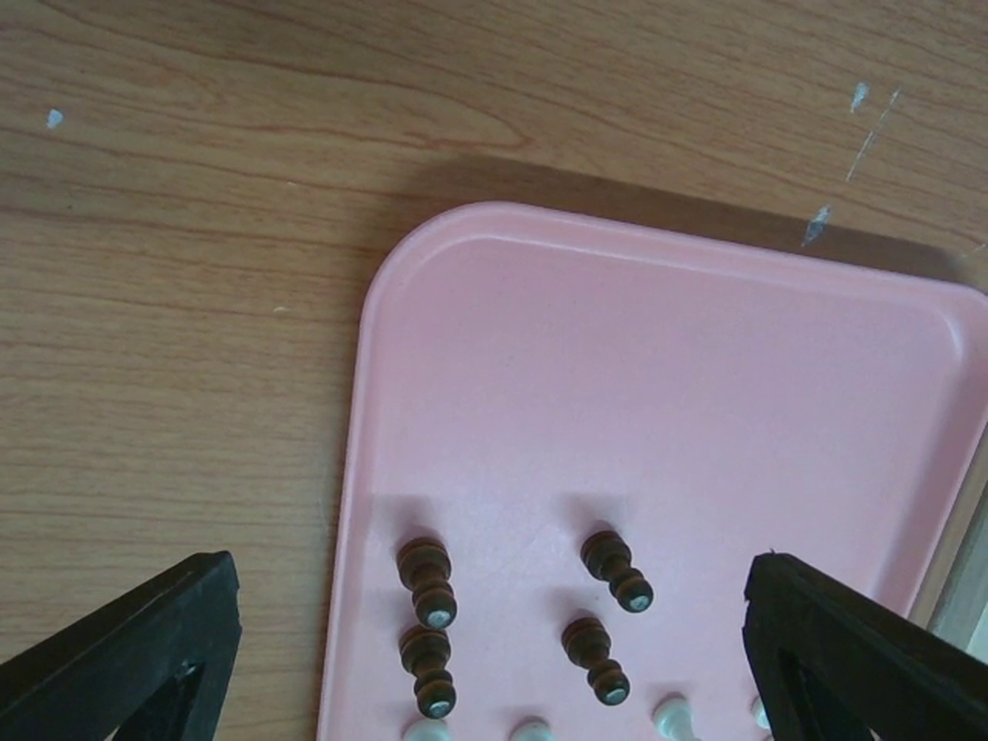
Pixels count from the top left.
Lining the jaws up with the small white fleck @ (862,88) requires a translation of 110 millimeters right and 74 millimeters up.
Measured along the approach axis, the fingertips are short of the small white fleck @ (862,88) by 126 millimeters.
The straight-line distance between the gripper tips and the dark pawn @ (605,554) is 105 millimeters.
The left-right offset of the pink tray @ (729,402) with respect to the end effector is 77 millimeters right.
Ignoring sideways offset, the pink tray is ahead of the fingertips along the gripper's pointing direction by 103 millimeters.
